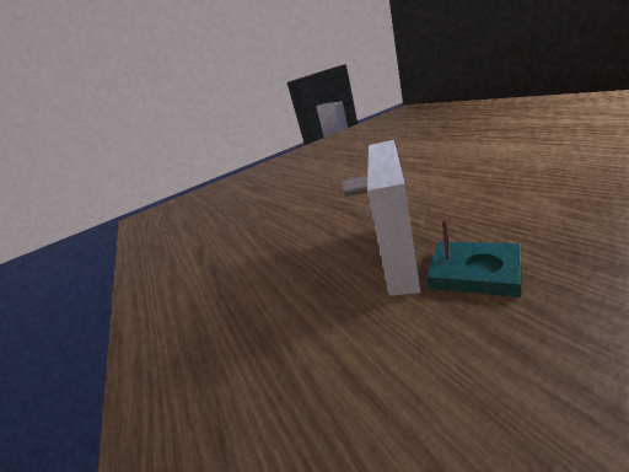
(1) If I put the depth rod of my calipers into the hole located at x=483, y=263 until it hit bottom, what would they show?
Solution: 0.9 centimeters
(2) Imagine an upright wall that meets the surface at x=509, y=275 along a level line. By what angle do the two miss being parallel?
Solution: 90 deg
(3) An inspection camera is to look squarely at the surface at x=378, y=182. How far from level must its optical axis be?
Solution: 89 deg
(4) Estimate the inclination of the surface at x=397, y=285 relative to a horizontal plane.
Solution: 90 deg
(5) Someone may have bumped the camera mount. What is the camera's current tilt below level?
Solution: 27 deg
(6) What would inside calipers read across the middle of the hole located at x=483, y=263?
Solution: 3.5 centimeters
